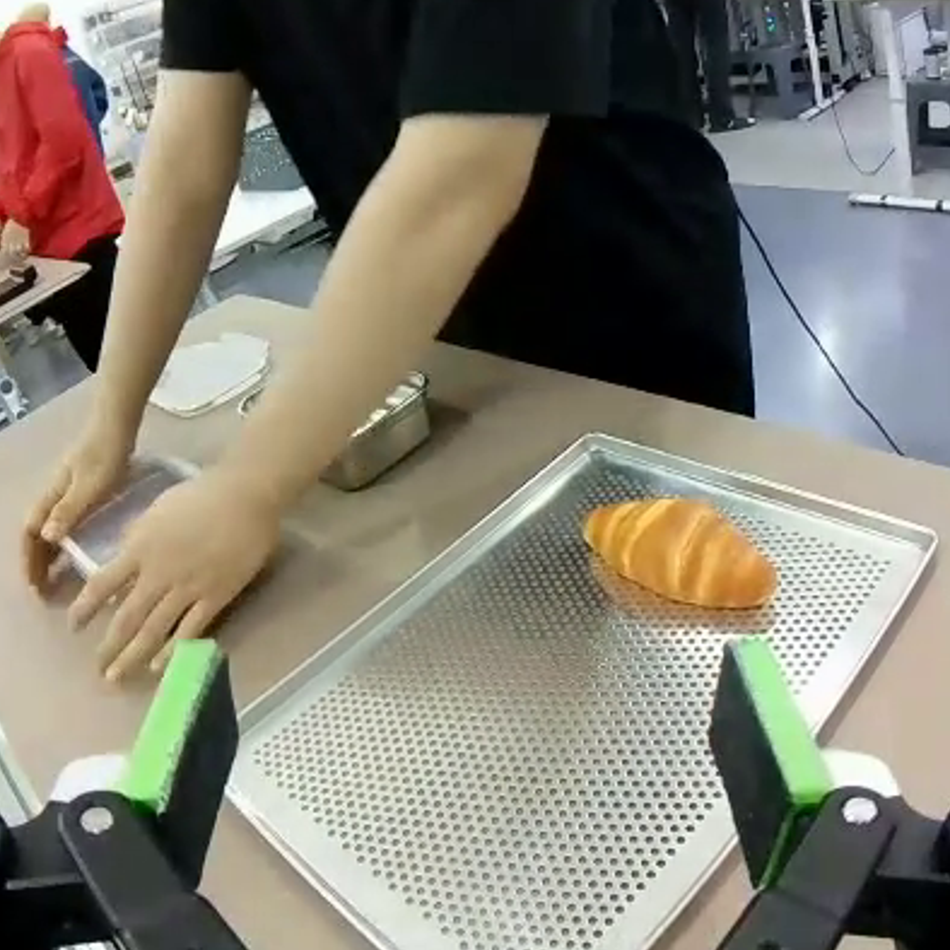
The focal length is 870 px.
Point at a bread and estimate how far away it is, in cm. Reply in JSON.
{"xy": [673, 546], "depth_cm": 52.7}
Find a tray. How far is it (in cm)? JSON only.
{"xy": [485, 775], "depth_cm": 46.5}
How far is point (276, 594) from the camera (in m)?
0.659
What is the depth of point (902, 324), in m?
2.381
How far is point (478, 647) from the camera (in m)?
0.556
